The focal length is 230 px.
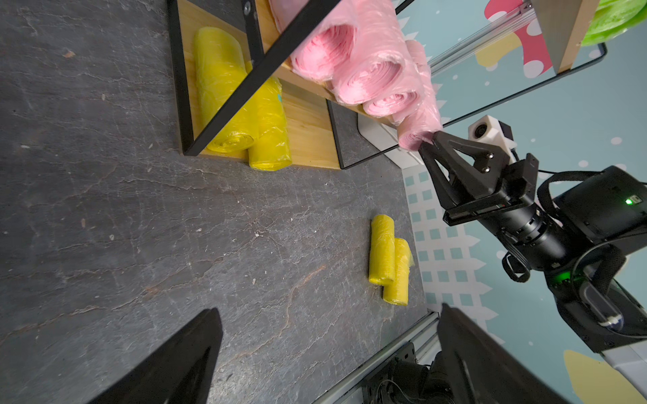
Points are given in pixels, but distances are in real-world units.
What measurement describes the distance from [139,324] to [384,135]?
534 millimetres

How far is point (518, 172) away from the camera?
0.225m

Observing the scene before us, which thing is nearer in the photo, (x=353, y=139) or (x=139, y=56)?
(x=139, y=56)

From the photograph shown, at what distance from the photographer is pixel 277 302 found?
0.974 feet

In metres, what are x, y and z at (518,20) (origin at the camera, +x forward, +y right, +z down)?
(0.611, 0.523, -0.448)

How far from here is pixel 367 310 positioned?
427mm

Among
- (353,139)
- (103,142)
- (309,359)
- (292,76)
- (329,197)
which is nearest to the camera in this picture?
(292,76)

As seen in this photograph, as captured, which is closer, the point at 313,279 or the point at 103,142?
the point at 103,142

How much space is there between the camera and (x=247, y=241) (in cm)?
28.7

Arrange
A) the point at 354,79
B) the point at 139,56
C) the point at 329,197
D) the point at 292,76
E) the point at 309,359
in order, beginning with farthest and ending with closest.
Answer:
1. the point at 329,197
2. the point at 309,359
3. the point at 139,56
4. the point at 354,79
5. the point at 292,76

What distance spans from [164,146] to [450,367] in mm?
292

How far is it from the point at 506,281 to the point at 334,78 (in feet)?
2.165

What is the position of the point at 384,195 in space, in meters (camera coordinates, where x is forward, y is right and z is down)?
(0.588, 0.152, -0.001)

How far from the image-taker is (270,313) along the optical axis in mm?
286

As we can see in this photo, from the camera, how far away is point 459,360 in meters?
0.076

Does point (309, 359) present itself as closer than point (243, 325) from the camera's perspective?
No

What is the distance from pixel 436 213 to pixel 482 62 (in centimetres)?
44.5

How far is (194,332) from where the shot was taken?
0.084 meters

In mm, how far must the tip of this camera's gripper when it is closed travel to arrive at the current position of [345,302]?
321

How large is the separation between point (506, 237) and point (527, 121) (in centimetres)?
51.5

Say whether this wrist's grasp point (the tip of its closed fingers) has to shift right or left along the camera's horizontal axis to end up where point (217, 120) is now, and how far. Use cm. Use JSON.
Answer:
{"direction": "left", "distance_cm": 9.1}

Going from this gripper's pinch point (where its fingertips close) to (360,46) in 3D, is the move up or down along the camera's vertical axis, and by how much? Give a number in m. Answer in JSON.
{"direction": "up", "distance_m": 0.149}

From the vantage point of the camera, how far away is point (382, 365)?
0.412 meters

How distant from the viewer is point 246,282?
273 mm

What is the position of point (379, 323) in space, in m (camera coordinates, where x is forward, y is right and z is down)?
(0.446, 0.105, 0.236)

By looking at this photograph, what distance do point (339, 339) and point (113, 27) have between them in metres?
0.468

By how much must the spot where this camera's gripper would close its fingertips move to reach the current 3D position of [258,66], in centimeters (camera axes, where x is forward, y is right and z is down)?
(4.8, -4.3, -12.7)
